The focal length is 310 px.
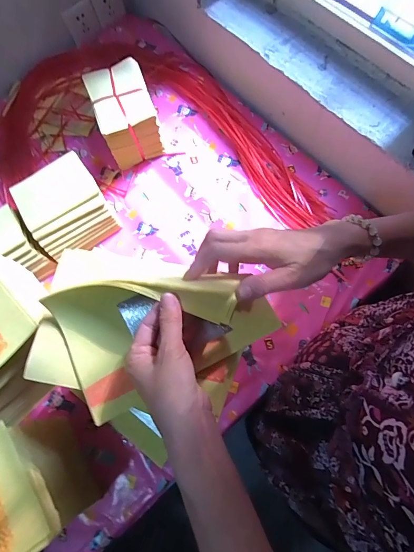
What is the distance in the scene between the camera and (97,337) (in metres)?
0.365

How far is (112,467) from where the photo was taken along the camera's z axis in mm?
563

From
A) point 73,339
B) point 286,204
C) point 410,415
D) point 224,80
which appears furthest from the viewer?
point 224,80

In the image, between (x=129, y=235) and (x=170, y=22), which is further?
(x=170, y=22)

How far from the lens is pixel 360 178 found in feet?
2.149

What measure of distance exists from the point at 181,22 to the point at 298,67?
0.374 m

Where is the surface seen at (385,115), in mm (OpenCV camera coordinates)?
(331, -299, 584)

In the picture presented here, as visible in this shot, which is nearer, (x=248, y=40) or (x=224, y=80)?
(x=248, y=40)

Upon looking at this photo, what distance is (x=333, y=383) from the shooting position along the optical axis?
398 mm

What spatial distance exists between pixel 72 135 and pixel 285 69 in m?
0.527

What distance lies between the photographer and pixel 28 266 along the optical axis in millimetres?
631

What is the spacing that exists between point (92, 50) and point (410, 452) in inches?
42.18

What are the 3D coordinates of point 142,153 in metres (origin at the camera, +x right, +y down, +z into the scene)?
(-0.150, -0.286, 0.731)

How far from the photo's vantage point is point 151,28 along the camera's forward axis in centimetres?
87.6

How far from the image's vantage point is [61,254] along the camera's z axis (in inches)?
25.95

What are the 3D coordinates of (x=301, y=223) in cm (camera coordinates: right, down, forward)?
(20.4, -11.3, 67.7)

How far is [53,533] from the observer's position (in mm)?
410

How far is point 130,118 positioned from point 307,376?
594mm

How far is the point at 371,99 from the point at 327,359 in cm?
50.3

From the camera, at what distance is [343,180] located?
0.690 metres

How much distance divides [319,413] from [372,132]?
19.79 inches

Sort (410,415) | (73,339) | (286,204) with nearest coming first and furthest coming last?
(410,415) < (73,339) < (286,204)

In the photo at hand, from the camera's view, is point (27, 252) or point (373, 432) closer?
point (373, 432)
